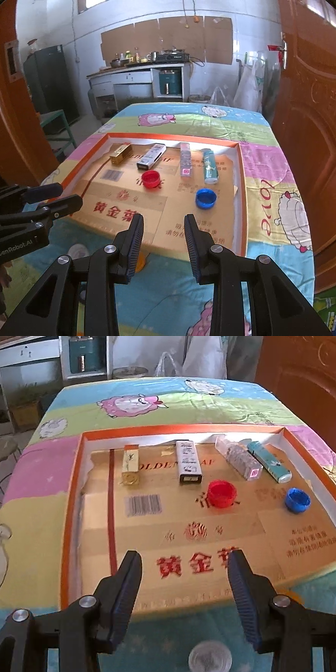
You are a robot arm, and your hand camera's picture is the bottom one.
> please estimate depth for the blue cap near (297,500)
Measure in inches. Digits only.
9.6
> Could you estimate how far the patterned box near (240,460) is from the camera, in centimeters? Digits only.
27.4
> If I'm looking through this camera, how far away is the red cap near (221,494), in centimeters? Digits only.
24.9
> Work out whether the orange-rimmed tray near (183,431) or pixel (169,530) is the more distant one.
orange-rimmed tray near (183,431)
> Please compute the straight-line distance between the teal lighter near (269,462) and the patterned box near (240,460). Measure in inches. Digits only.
1.9
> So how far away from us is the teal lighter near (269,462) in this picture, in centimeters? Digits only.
28.7
